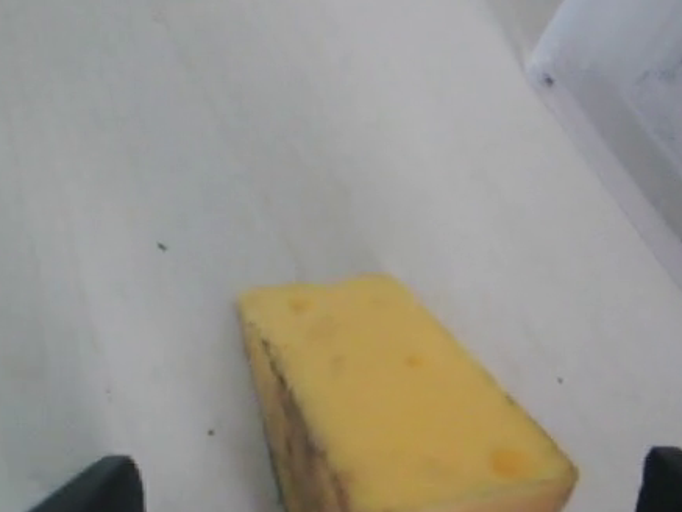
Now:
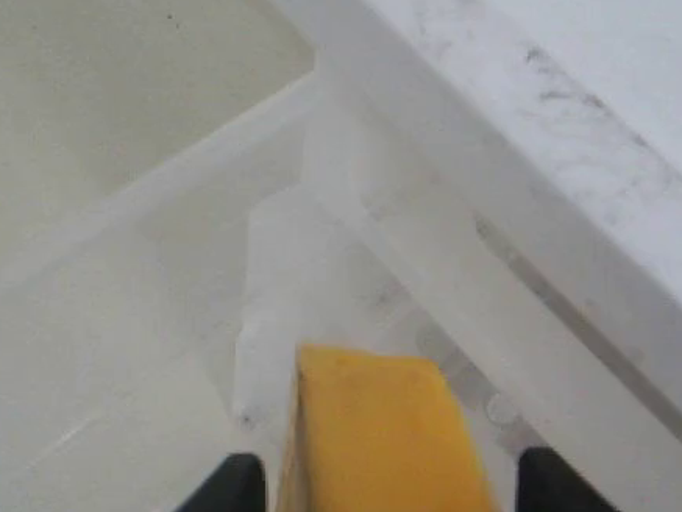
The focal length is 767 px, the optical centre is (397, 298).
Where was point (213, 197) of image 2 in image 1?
out of view
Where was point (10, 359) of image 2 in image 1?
out of view
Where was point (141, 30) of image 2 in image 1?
out of view
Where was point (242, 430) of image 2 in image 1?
[518, 70]
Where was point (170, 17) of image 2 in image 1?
out of view
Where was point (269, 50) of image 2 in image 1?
out of view
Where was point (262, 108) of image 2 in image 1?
out of view
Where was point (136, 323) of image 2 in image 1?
out of view
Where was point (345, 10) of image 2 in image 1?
out of view
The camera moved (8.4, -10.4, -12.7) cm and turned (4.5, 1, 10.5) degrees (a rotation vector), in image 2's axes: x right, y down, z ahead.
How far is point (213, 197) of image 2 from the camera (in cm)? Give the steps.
In image 1: out of view, so can't triangulate
Depth ≈ 38.5 cm
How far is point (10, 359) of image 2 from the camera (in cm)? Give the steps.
In image 1: out of view, so can't triangulate
Depth ≈ 32.5 cm
